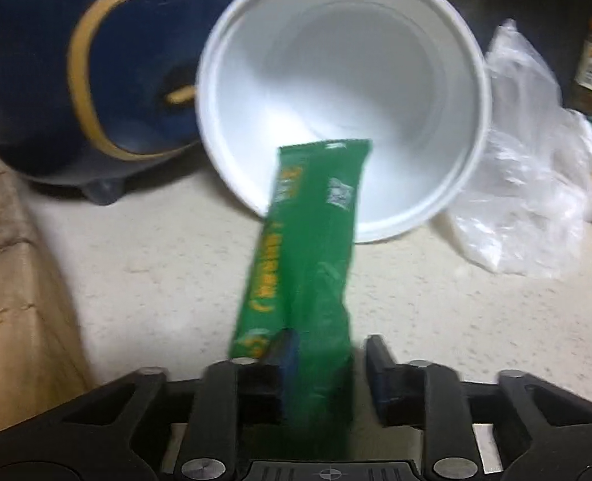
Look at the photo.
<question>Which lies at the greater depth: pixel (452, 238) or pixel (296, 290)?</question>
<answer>Pixel (452, 238)</answer>
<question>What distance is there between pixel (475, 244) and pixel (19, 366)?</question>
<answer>About 0.220 metres</answer>
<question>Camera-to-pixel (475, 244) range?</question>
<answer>About 0.219 metres</answer>
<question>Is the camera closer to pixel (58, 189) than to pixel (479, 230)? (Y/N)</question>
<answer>N</answer>
